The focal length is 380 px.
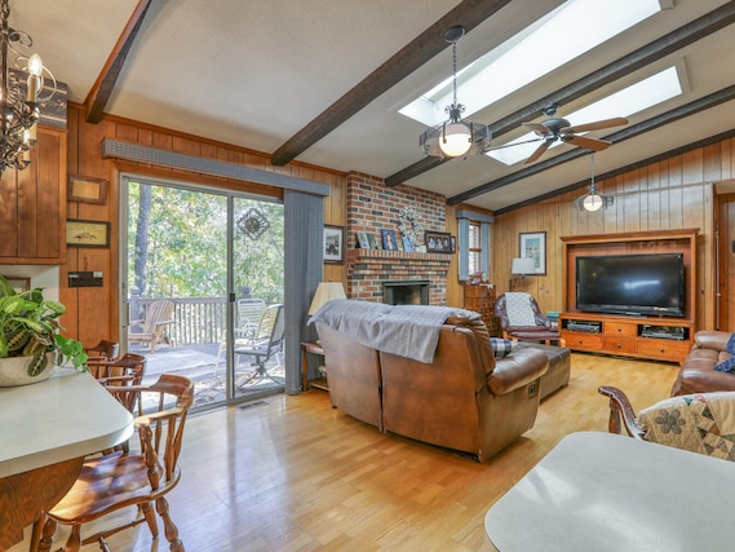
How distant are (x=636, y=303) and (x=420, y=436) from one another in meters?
4.69

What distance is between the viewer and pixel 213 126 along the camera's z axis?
3.29 meters

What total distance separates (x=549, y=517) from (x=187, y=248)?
11.3 ft

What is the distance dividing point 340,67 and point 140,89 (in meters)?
1.44

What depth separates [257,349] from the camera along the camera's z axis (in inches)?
153

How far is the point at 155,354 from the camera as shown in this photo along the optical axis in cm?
345

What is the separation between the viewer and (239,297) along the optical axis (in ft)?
12.4

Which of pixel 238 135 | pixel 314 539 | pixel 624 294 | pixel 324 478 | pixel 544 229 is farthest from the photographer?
pixel 544 229

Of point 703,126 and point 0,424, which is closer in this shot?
point 0,424

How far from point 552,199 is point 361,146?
4175 mm

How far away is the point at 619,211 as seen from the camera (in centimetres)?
592

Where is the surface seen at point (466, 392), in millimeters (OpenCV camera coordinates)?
(613, 718, 2342)

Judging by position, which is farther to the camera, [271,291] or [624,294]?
[624,294]

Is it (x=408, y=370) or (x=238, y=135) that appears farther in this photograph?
(x=238, y=135)

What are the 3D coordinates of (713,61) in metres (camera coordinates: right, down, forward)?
(3.17, -1.96, 3.47)

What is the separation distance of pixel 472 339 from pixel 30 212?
2.79 metres

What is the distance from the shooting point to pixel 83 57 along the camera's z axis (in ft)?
7.80

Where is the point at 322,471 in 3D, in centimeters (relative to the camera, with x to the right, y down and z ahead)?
(-28, 122, 238)

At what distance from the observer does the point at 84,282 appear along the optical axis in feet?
9.33

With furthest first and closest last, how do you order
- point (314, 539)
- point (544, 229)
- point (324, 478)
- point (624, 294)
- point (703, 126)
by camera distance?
point (544, 229) → point (624, 294) → point (703, 126) → point (324, 478) → point (314, 539)

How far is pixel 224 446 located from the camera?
274cm

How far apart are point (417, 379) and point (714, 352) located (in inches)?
113

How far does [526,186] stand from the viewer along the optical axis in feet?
20.1
